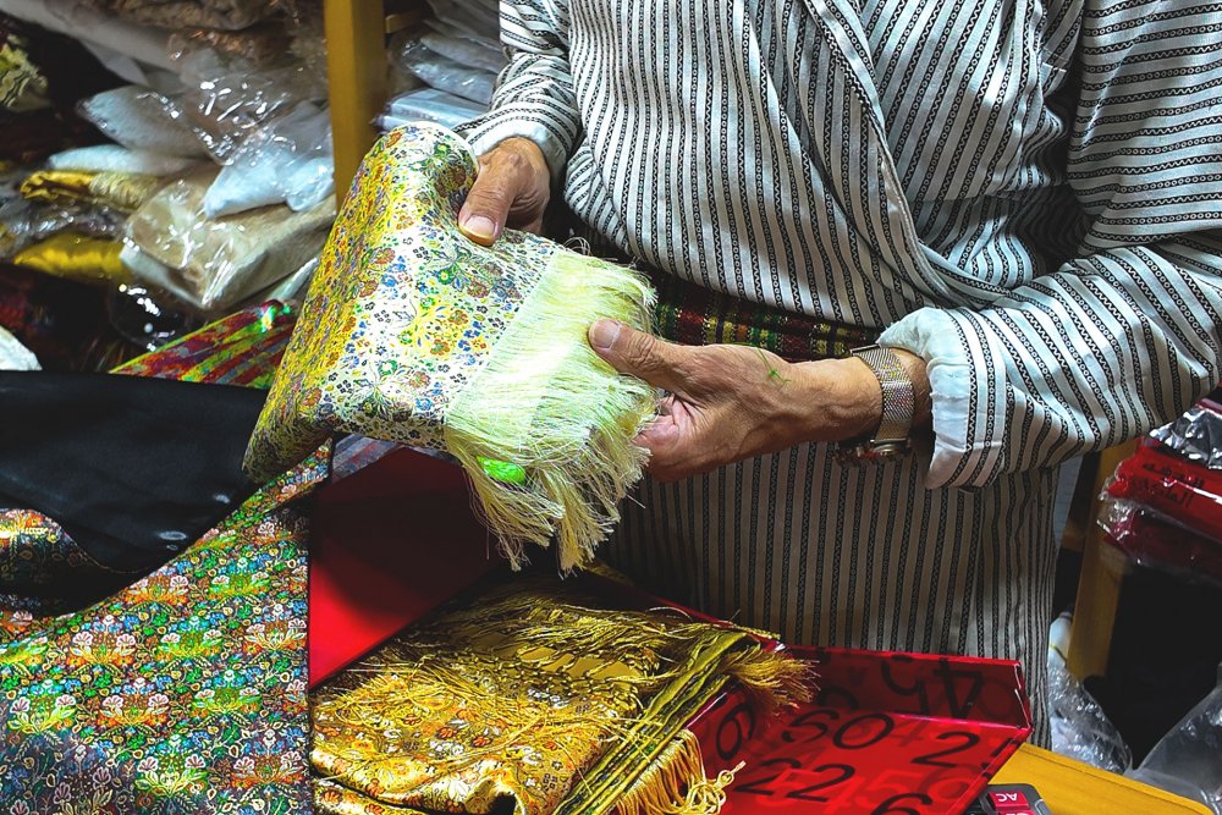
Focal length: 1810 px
The Euclidean distance from the shirt cuff at (958, 394) to the spot at pixel (1146, 204) measures 159 millimetres.
The camera sees the gold wristwatch at a depth of 1126 millimetres.
Along the camera's viewing axis, the spot at pixel (460, 335) is 1068 millimetres out.
The real-world distance between the gold wristwatch at (891, 409) and the spot at pixel (831, 407) is approximately 40 millimetres.
